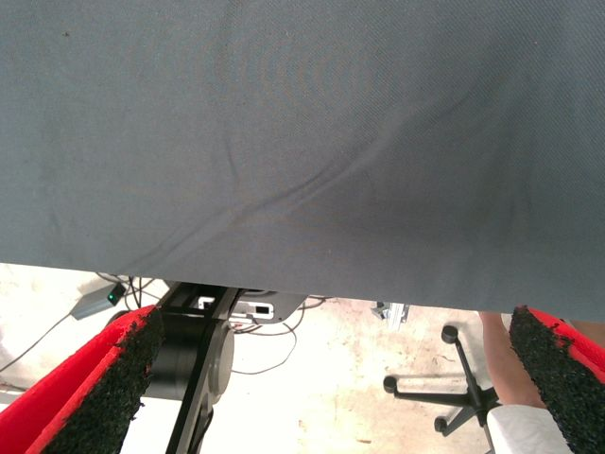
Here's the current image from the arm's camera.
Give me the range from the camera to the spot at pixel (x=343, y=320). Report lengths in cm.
Estimated at 128.9 cm.
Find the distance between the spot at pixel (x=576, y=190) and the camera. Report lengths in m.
Roughly 0.197 m.
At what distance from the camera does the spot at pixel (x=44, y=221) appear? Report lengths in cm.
Roughly 23.2 cm from the viewpoint.
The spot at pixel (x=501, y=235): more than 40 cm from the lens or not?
nope
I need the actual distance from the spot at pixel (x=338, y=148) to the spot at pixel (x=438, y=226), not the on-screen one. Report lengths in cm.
It comes to 7.6 cm.
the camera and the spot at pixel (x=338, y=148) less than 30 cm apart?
yep
